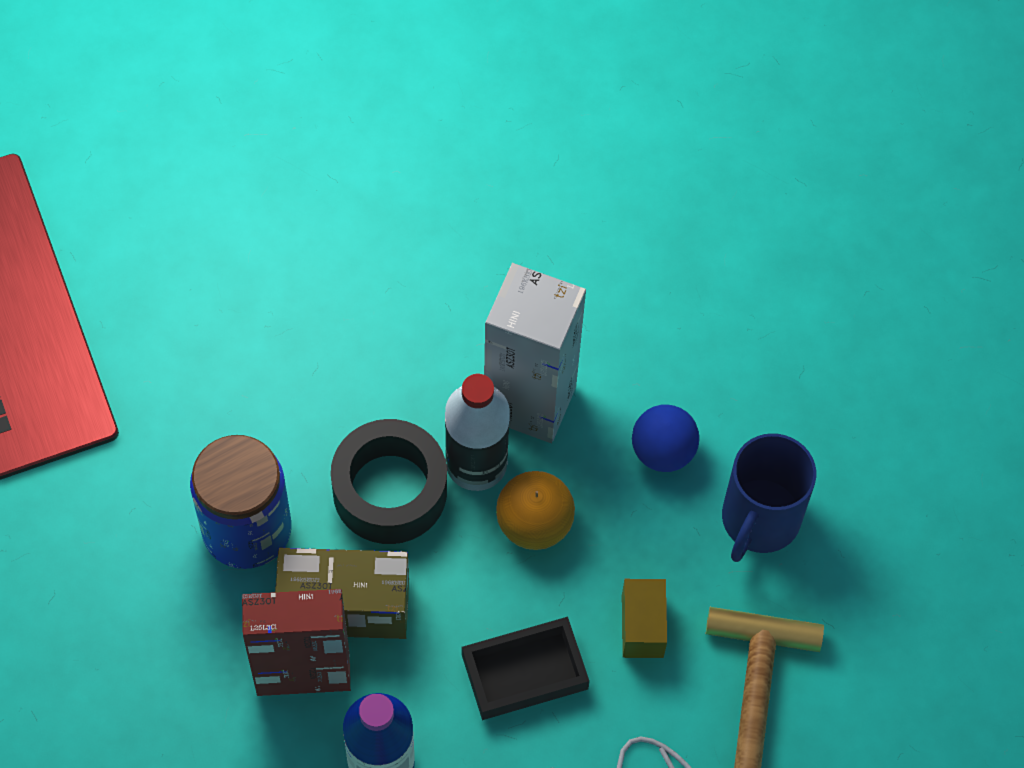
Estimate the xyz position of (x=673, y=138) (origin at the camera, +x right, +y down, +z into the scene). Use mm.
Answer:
(172, -261, 2595)

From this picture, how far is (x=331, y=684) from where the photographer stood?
7.557ft

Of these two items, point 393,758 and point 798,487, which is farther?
point 798,487

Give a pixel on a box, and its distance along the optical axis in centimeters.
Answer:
(535, 348), 226.5 centimeters

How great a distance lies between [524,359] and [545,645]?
279 millimetres

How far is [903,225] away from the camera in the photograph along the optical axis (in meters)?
2.56

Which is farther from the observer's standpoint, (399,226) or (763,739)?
(399,226)

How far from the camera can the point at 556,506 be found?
2.34 meters

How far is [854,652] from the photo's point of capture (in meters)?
2.35

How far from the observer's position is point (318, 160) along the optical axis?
101.37 inches

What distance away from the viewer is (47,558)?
237.6 centimetres

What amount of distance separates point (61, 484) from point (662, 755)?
2.122 ft

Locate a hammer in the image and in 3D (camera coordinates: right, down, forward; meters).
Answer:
(760, 668), at (0.235, 0.270, 2.316)

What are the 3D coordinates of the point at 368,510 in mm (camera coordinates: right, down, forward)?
(-138, 122, 2353)

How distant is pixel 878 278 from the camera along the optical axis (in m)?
2.53

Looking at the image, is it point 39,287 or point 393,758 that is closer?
point 393,758

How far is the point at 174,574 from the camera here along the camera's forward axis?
237.2 centimetres

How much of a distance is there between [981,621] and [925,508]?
0.13 m

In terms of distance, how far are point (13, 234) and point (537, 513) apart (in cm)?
63.2
